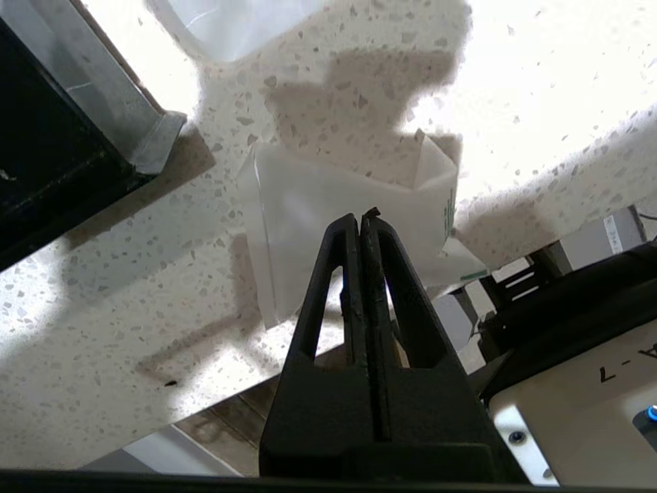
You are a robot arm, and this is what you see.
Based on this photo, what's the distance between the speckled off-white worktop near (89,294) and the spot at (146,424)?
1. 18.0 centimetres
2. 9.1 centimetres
2.
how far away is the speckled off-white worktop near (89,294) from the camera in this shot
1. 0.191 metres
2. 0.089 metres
1.
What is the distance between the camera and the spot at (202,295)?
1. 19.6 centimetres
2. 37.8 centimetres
1.
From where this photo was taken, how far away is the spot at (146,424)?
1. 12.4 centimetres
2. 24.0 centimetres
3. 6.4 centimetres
2.
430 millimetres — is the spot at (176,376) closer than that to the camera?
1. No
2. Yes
2.
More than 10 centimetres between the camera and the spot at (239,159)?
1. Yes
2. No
1.
